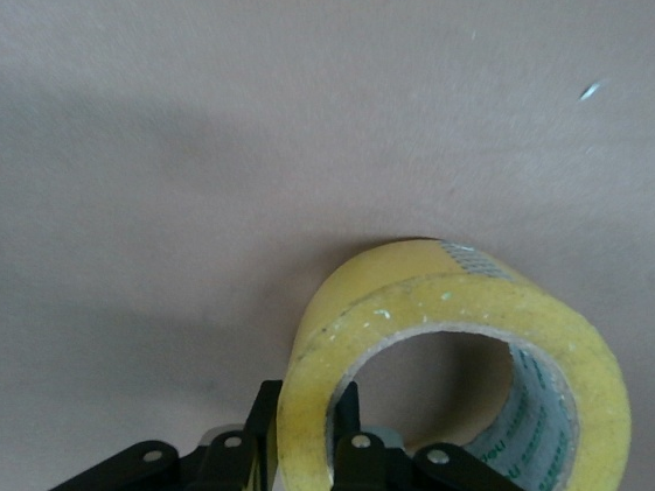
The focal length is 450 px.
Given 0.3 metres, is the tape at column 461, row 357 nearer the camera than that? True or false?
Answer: true
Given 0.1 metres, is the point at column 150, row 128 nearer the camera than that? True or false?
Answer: false
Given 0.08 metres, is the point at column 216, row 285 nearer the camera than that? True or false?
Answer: false
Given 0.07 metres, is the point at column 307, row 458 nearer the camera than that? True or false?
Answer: false
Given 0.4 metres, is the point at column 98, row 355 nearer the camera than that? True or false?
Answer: true
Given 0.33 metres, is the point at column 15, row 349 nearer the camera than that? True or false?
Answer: true
